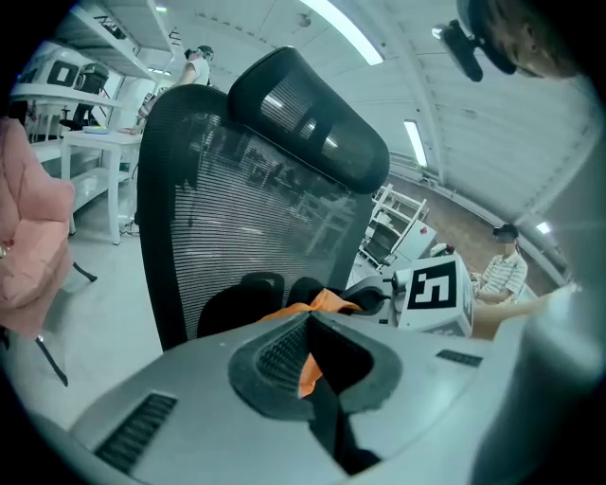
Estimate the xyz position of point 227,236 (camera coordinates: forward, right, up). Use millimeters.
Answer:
(235, -138, 6)

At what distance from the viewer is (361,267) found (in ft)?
9.379

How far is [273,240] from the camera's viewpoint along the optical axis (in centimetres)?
29.4

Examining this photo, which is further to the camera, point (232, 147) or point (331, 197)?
point (331, 197)

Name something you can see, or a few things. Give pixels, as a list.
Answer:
- white wire rack [402,223]
- black mesh desk chair [247,219]

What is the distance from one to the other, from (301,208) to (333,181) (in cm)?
10.3

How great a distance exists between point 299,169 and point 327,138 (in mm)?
80

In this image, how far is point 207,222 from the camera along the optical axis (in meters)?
0.206

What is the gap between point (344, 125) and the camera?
0.241 meters

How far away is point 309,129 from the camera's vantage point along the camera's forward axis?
0.213m

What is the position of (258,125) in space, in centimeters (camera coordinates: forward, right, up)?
(17.6, -7.0, 17.2)

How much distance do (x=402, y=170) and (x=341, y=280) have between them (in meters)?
4.215

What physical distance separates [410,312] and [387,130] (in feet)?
12.471

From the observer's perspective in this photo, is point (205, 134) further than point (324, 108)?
No

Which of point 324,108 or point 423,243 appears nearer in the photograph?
point 324,108

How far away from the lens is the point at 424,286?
0.437 feet

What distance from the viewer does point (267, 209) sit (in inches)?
10.33

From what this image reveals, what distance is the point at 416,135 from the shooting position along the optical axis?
162.4 centimetres
